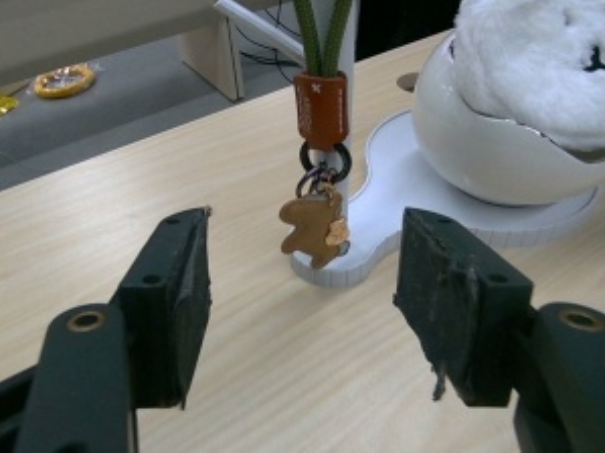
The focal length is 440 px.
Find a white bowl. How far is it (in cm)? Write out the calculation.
Position in the image: (496, 158)
Edges: (416, 88), (586, 190)
Span in the image = sqrt((586 - 416)**2 + (190 - 88)**2) = 198 px
Real span ~ 11.7 cm
Depth = focal length * real span / span in the image = 440 * 11.7 / 198 = 26.0 cm
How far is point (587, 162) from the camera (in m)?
0.238
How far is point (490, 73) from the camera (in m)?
0.235
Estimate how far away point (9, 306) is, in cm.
28.8
